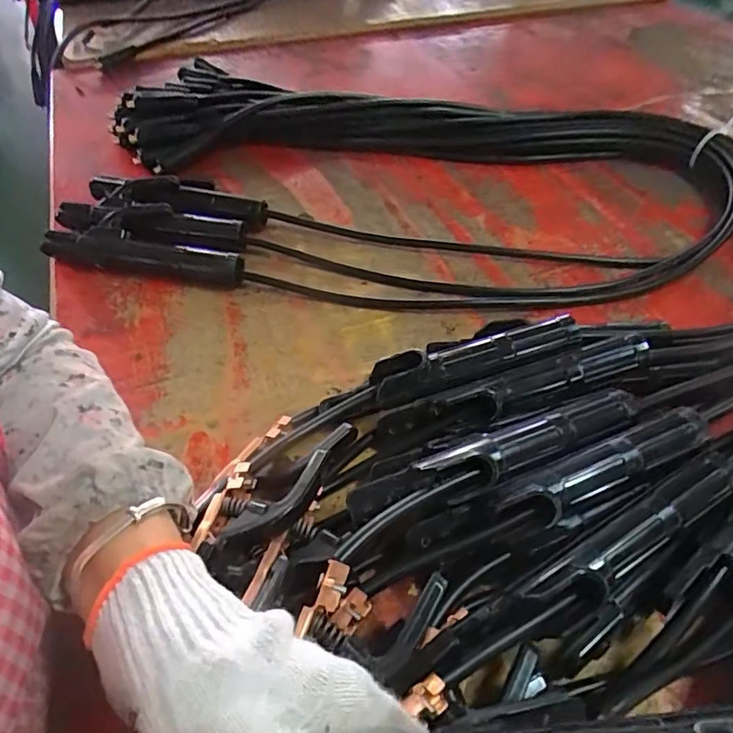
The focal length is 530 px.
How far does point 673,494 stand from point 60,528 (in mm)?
312

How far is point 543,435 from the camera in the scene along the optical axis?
0.324m

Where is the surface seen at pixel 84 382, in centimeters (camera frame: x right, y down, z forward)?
(-15.0, 0.9, 28.0)

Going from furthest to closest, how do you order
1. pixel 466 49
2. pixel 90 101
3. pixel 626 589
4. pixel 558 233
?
pixel 466 49 → pixel 90 101 → pixel 558 233 → pixel 626 589

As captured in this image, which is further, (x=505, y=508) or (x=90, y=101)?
(x=90, y=101)

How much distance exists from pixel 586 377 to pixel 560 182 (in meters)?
0.339

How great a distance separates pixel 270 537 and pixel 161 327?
9.80 inches

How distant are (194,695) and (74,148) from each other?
0.829m

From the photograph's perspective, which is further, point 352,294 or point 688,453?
point 352,294

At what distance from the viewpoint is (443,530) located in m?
0.304

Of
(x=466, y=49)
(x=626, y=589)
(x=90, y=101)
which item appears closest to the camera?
(x=626, y=589)

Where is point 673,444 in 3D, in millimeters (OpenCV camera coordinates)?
(184, 47, 316)

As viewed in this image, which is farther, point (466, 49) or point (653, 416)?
point (466, 49)

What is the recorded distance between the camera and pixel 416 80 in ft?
2.841

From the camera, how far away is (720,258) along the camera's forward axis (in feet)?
1.726

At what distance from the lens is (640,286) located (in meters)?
0.490

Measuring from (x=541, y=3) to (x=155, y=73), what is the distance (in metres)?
0.719

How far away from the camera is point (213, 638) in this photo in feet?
0.572

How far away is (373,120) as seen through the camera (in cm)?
66.9

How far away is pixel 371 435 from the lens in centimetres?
38.0

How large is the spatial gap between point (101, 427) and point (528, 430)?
240 millimetres

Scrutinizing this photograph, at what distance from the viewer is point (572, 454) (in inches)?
12.49

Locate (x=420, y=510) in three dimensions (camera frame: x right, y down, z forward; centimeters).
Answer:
(3.1, 8.2, 30.0)
